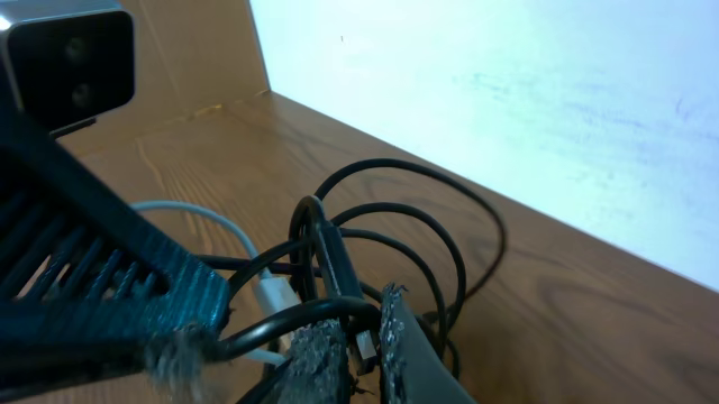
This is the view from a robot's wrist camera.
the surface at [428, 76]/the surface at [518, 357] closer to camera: the surface at [518, 357]
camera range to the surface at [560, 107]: 38.7 cm
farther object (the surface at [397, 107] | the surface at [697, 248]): the surface at [397, 107]
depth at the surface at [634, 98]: 33.0 cm
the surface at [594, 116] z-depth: 36.3 cm
